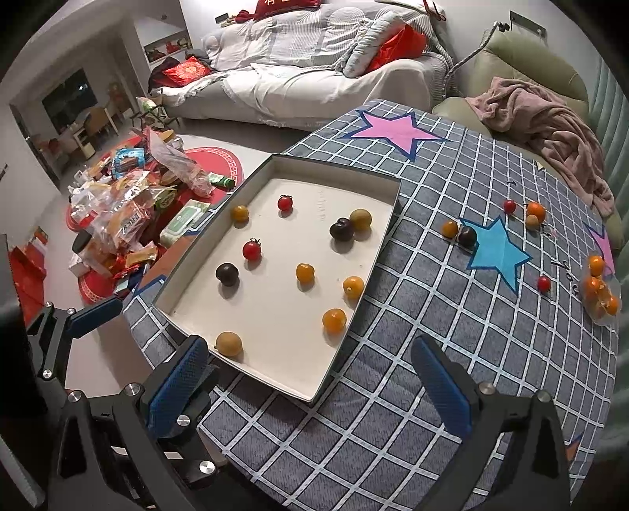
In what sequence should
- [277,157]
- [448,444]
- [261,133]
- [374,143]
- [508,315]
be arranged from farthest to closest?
[261,133] > [374,143] > [277,157] > [508,315] > [448,444]

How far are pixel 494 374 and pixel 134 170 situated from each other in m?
0.97

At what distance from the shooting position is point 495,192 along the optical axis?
12.31 inches

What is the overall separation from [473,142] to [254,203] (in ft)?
1.64

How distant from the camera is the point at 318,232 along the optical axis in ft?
0.98

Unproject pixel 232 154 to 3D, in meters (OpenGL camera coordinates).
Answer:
(-0.289, 0.432, -0.808)

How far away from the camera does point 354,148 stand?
0.40m

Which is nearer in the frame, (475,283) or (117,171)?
(475,283)

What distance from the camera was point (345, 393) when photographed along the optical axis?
0.20 metres

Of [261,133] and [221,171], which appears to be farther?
[261,133]

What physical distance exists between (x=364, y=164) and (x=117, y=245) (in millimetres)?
630

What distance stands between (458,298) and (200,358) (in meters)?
0.26

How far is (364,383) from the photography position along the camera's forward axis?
0.669 ft

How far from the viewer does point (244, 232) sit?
315 mm

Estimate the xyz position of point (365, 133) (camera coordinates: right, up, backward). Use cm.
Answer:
(11.7, 27.8, -43.1)

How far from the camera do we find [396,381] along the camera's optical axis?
7.88 inches

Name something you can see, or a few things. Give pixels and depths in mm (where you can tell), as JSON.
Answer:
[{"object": "blue star", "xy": [496, 251], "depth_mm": 256}, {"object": "tablecloth", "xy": [413, 334]}]

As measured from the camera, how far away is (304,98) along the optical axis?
1.00 metres
